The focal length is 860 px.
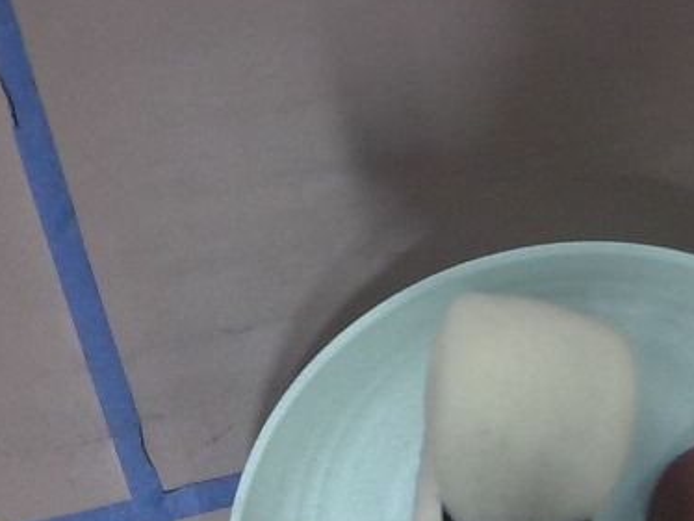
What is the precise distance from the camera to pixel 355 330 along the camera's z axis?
22.9 cm

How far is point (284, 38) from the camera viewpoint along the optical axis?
0.237m

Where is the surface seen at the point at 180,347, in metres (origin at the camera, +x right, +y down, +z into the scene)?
(-0.049, 0.026, 0.263)

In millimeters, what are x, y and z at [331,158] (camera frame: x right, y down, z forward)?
(-4, -29, 244)

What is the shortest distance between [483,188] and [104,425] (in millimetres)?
135

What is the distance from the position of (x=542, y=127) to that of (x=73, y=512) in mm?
185

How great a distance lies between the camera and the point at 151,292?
0.259m

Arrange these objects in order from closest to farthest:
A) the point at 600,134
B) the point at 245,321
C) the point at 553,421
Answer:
the point at 553,421, the point at 600,134, the point at 245,321

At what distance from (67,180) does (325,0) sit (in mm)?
89

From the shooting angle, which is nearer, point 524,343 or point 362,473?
point 524,343

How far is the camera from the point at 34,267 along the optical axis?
0.261 m

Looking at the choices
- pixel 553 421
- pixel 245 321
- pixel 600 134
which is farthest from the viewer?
pixel 245 321

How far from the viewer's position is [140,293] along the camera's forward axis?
0.853ft

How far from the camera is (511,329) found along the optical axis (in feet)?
0.534

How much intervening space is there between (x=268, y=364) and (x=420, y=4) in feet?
0.374

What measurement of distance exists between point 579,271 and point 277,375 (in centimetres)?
9.5

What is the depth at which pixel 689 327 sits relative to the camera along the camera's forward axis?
24.3cm

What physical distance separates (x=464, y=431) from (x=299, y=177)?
4.36 inches

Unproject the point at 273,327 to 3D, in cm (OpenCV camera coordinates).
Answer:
(-2.1, 2.0, 25.9)

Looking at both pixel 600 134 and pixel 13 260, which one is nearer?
pixel 600 134

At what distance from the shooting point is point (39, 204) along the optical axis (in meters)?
0.255

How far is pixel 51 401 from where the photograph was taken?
0.271 meters

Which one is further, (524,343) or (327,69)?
(327,69)
